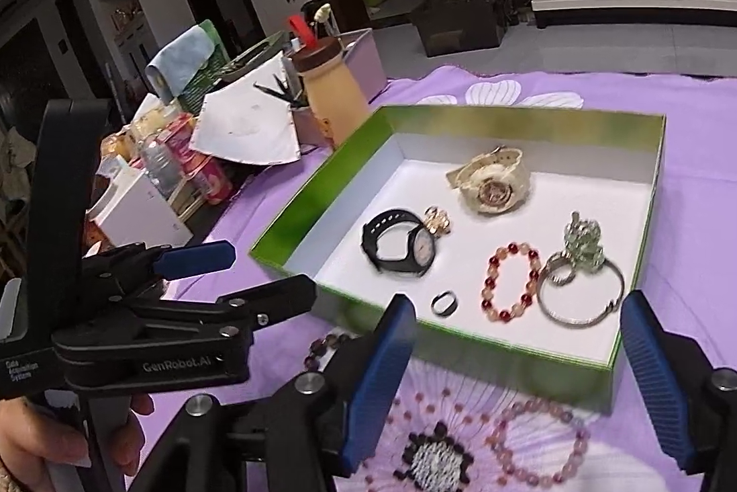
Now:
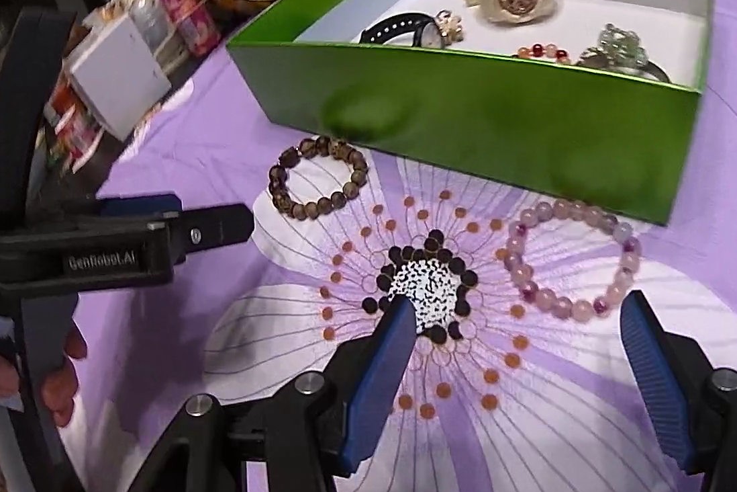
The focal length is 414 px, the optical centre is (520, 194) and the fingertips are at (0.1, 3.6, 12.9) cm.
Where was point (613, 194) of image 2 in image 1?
[569, 393]
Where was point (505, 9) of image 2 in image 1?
[484, 203]
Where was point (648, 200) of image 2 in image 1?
[596, 397]
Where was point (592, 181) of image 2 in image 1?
[554, 384]
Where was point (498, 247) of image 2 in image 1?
[487, 435]
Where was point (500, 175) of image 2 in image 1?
[486, 376]
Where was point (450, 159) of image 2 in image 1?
[448, 362]
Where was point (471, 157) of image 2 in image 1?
[464, 361]
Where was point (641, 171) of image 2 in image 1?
[590, 376]
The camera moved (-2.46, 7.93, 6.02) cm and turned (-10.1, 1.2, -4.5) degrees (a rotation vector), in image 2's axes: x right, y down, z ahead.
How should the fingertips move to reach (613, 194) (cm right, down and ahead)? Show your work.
Match in image 1: (569, 393)
Lens distortion: too large to triangulate
Depth by eye ≈ 17.3 cm
Right of the camera = (x - centre x) · depth / focal length = (613 - 520) · 17.3 / 414 = 3.9 cm
Down from the camera = (y - centre y) · depth / focal length = (194 - 194) · 17.3 / 414 = 0.0 cm
Offset = (right, down, depth) - fingertips = (3.9, 0.0, 17.3) - (0.1, 3.6, 12.9) = (3.8, -3.6, 4.4) cm
Would the fingertips close on that exact spot? no
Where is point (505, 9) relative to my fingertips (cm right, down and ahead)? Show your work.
Match in image 1: (484, 203)
Lens distortion: too large to triangulate
Depth by eye ≈ 28.2 cm
Right of the camera ≈ -1.1 cm
Down from the camera ≈ -13.6 cm
Offset = (right, down, depth) - fingertips = (-1.1, -13.6, 28.2) - (0.1, 3.6, 12.9) = (-1.2, -17.2, 15.3) cm
Would the fingertips close on that exact spot? no
